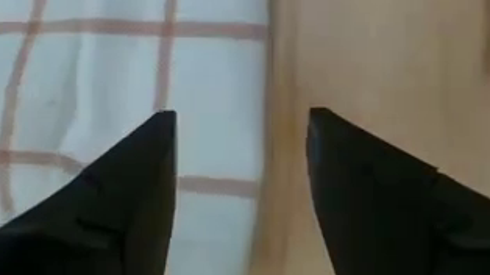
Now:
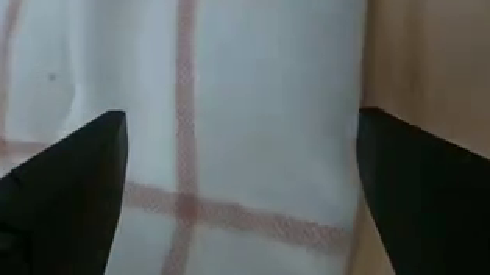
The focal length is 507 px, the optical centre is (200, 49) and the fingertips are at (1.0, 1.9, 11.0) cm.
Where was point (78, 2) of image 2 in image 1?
[91, 49]
